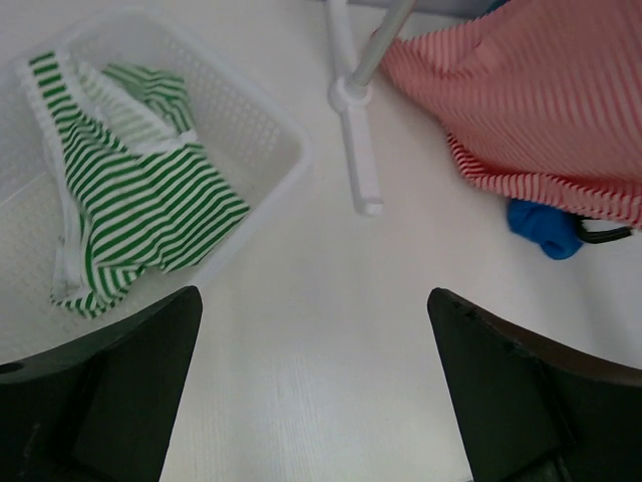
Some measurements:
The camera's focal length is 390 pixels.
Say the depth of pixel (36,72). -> 34.8 centimetres.
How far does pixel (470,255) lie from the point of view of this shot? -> 55.1 centimetres.
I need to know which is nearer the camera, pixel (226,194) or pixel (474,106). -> Pixel (226,194).
